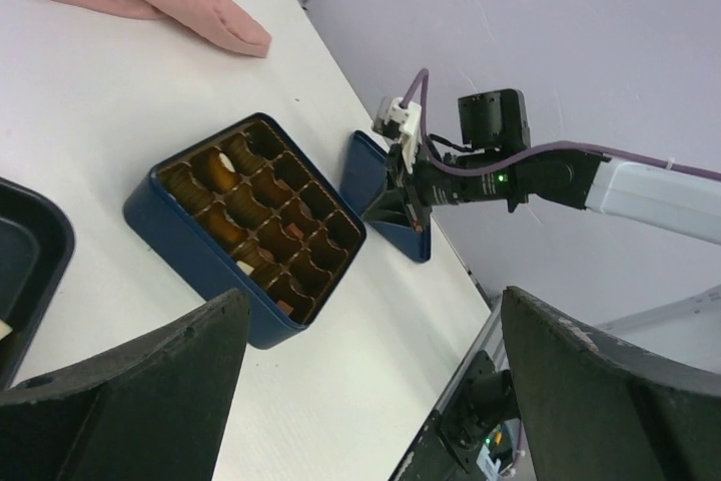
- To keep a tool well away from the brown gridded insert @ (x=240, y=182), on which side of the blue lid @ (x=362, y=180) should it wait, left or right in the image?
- Right.
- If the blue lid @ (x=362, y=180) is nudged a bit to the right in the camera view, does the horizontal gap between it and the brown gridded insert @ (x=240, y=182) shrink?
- No.
